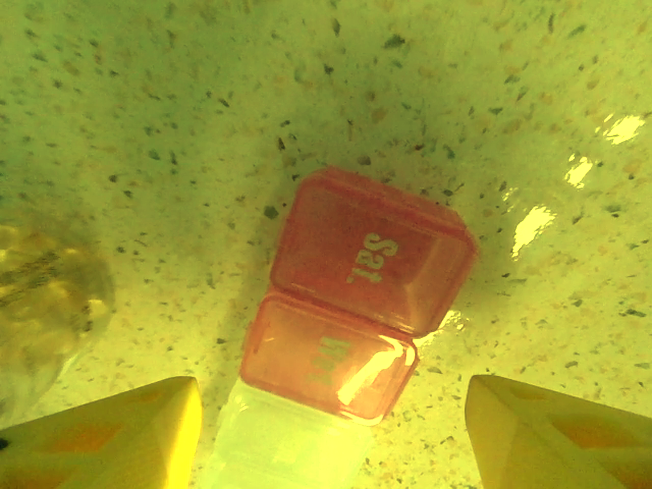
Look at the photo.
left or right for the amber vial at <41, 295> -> Left.
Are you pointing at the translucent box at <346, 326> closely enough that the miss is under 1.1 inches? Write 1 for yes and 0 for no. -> 1
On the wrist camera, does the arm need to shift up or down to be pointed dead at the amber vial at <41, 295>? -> Up.
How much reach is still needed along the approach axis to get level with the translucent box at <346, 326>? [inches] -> Around 0.2 inches.
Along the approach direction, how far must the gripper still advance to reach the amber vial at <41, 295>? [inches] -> Around 0.6 inches.
